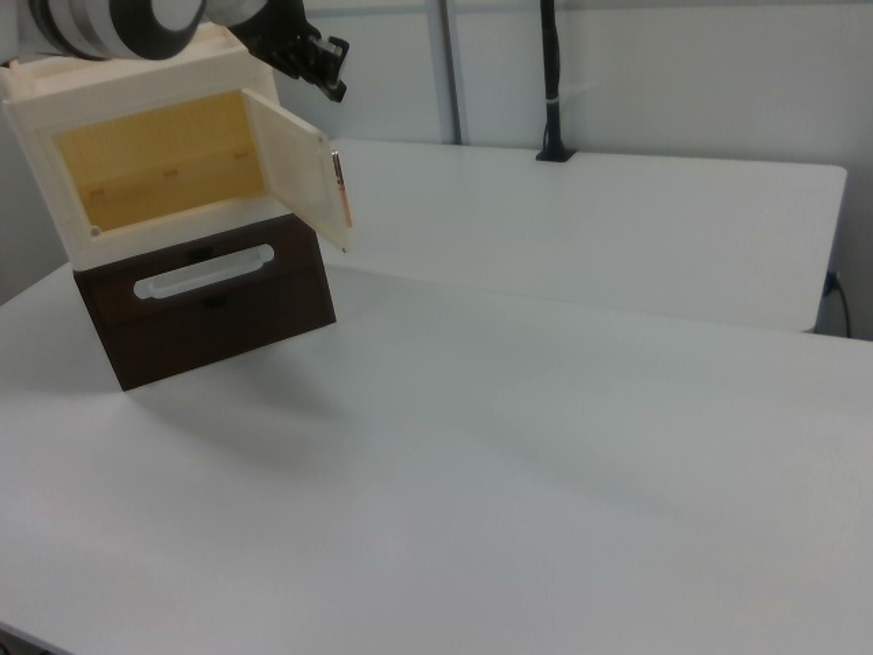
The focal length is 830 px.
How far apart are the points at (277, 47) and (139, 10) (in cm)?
18.9
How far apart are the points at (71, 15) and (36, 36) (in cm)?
5.8
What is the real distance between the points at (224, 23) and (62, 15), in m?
0.153
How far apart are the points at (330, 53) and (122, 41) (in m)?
0.240
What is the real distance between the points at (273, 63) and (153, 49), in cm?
24.5
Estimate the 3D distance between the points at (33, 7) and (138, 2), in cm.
11.1
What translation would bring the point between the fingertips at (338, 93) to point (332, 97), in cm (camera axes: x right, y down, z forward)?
-0.7, 0.7, -0.7
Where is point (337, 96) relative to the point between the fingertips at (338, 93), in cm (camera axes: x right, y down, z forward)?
0.0, 0.6, -1.1
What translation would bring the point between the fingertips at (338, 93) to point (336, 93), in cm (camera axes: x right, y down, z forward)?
-0.1, 0.4, -1.4
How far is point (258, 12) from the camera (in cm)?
79.4
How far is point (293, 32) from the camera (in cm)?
82.1
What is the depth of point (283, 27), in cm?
81.0
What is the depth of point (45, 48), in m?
0.719
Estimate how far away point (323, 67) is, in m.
0.906
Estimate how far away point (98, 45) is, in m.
0.686
